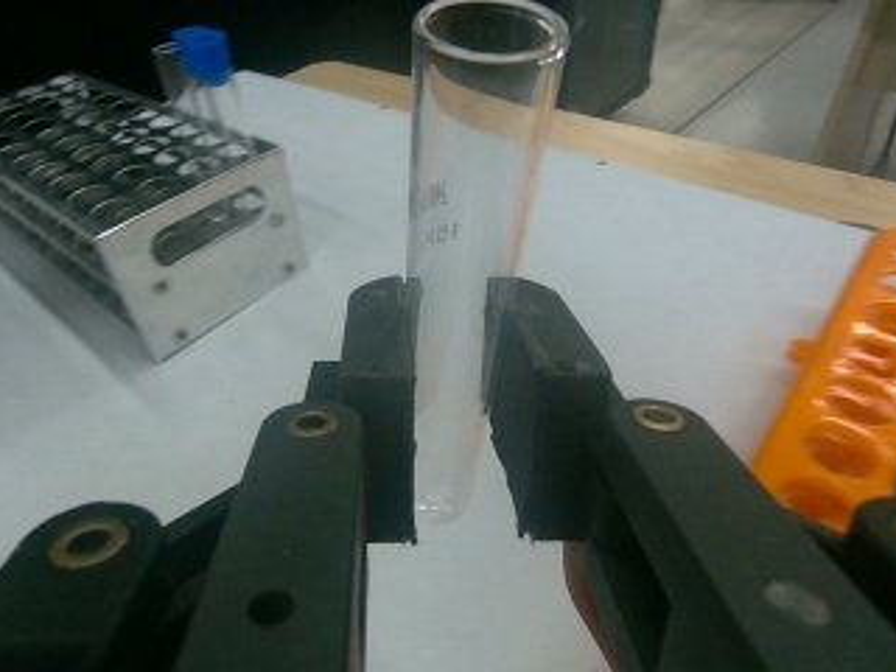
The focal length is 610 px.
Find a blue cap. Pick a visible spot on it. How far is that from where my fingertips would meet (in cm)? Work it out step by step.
Where the fingertips would meet: at (453, 371), depth: about 11.2 cm
Blue cap: at (203, 43), depth: about 26.8 cm
Forward = object depth - fingertip depth = 26.8 - 11.2 = 15.6 cm
Right of the fingertips: about -9.8 cm
Down from the fingertips: about -13.6 cm
Distance = sqrt(forward^2 + right^2 + down^2) = sqrt(15.6^2 + (-9.8)^2 + (-13.6)^2) = 22.9 cm
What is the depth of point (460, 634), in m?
0.194
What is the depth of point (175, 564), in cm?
6.3
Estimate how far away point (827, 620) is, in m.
0.045
